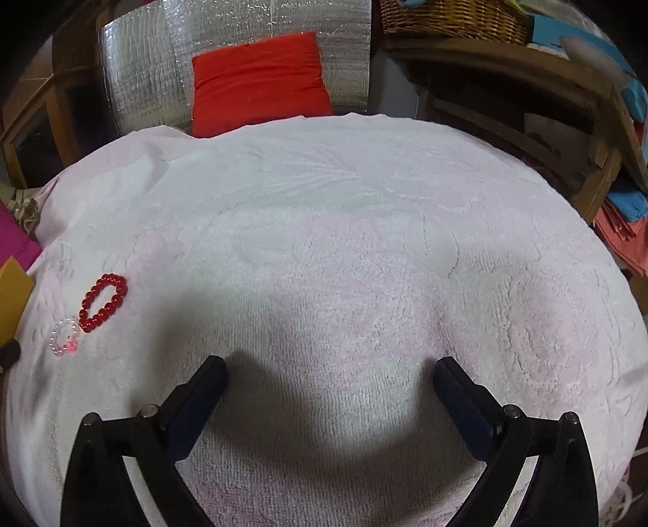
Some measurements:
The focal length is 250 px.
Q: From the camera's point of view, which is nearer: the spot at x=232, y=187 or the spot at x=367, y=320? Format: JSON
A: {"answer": "spot at x=367, y=320"}
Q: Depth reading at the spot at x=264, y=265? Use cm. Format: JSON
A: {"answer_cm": 15.4}
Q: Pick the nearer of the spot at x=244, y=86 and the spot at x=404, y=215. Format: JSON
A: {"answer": "spot at x=404, y=215"}
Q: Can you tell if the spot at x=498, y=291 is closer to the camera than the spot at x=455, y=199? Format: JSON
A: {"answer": true}
